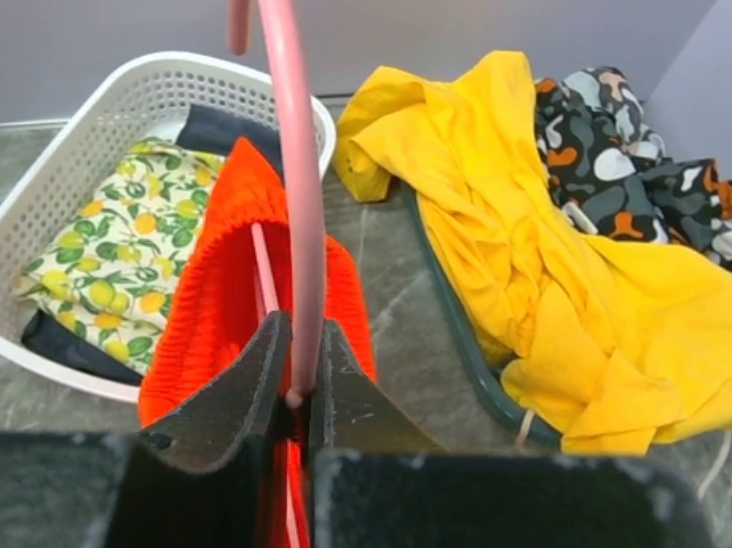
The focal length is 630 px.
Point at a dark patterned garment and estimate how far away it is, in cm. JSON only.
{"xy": [617, 188], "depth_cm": 56.3}
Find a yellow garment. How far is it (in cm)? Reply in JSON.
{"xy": [635, 340], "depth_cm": 51.1}
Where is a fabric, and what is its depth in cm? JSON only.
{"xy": [211, 129], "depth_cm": 66.3}
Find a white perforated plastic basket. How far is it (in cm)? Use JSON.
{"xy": [142, 101], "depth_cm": 65.3}
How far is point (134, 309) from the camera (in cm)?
53.4
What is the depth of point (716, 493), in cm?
54.9
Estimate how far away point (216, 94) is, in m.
0.665
